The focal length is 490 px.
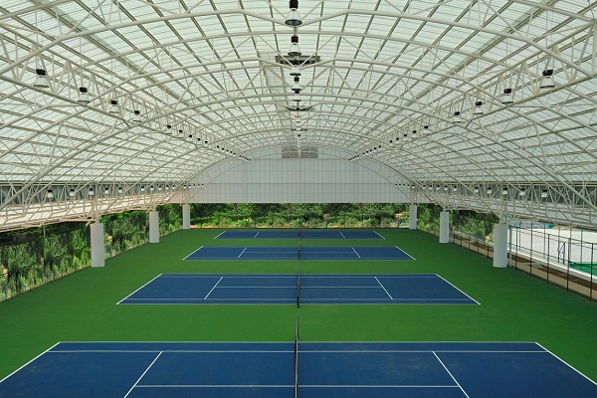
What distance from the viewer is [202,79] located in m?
27.2

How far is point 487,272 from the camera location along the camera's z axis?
3450 cm

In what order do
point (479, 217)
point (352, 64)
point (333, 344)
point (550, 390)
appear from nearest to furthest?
1. point (550, 390)
2. point (333, 344)
3. point (352, 64)
4. point (479, 217)

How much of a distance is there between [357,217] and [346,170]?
6.88m

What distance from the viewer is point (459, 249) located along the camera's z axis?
149 ft

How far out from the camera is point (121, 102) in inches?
1099

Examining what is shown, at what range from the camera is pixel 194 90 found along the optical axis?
29516 mm

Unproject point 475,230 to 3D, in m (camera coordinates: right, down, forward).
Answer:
(16.11, 2.86, 44.69)

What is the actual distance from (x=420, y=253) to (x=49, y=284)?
95.9ft

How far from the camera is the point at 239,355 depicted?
1841cm

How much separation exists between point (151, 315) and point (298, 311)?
7147mm

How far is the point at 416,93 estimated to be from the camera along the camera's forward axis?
30062 mm

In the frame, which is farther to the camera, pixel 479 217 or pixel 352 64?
pixel 479 217

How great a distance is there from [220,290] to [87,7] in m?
17.7

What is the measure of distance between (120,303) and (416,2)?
2040 cm

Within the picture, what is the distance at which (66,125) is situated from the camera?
2616 cm

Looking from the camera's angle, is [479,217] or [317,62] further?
[479,217]

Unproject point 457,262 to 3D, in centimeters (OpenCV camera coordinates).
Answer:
(1247, 496, 3847)

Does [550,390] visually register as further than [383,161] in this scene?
No

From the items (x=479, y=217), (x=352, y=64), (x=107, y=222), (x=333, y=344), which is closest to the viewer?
(x=333, y=344)

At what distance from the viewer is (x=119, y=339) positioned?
2025 cm

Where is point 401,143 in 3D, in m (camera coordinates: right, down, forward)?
(7.92, -4.25, 37.66)

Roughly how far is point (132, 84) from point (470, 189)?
28.9 meters
